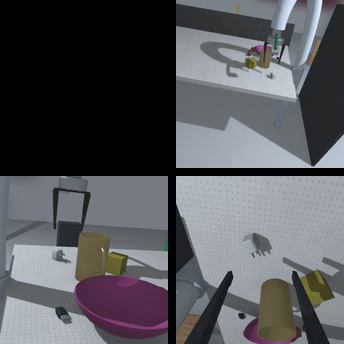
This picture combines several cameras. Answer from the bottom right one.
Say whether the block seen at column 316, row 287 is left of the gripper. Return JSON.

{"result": false}

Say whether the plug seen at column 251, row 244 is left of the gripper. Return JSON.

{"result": true}

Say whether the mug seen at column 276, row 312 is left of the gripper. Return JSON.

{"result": false}

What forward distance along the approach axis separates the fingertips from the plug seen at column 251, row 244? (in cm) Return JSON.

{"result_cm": 6.0}

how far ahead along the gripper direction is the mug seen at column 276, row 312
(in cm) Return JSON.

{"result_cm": 0.5}

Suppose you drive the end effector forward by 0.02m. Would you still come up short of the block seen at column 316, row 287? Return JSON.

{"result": true}

